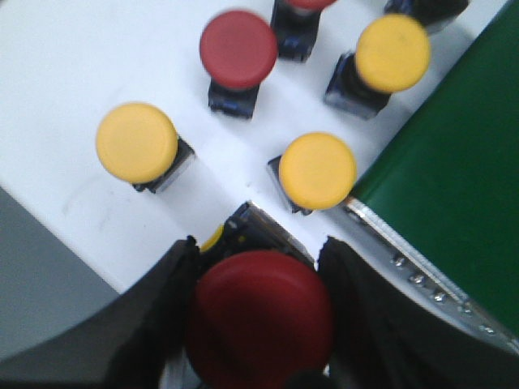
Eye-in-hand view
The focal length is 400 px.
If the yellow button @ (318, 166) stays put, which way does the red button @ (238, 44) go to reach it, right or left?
Right
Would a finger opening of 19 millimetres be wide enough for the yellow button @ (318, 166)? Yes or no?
No
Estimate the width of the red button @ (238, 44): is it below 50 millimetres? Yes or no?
Yes
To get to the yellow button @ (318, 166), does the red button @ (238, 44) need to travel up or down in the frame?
Down
